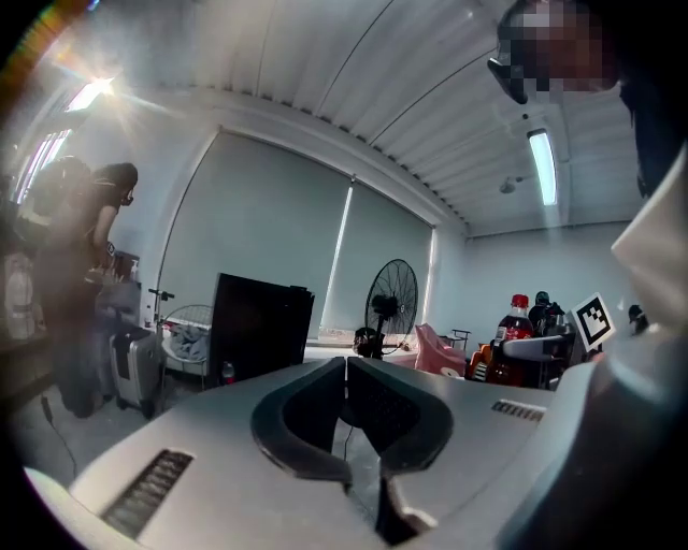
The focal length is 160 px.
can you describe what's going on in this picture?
it's a fisheye view from a gripper with dark jaws in a room with closed blinds, a ceiling light, and a couple of people around the edges.

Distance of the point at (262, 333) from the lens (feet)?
2.4 ft.

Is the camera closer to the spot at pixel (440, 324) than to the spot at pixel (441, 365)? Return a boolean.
False

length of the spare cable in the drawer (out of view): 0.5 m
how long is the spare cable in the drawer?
the spare cable is 0.5 m long.

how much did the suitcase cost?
can't tell from the photo

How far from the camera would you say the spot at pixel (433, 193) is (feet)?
7.8 ft.

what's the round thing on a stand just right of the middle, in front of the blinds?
a black fan

